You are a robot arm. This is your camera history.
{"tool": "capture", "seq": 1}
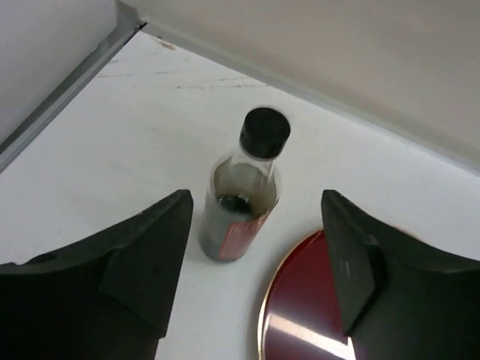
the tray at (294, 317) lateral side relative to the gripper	right
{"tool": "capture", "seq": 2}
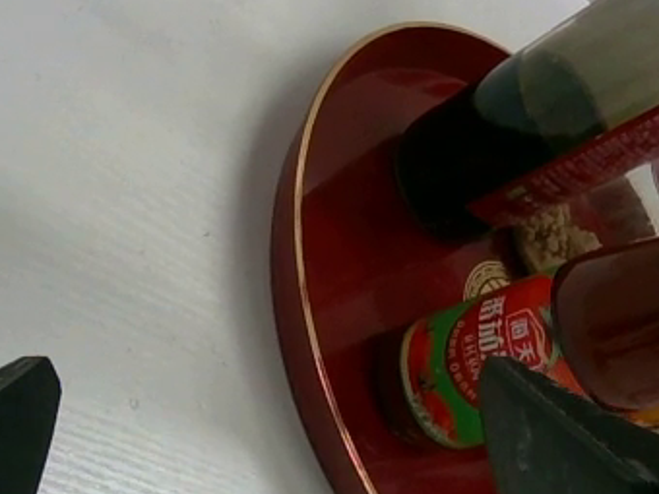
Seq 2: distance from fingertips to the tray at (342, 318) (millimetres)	146
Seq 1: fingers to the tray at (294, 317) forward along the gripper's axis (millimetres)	23
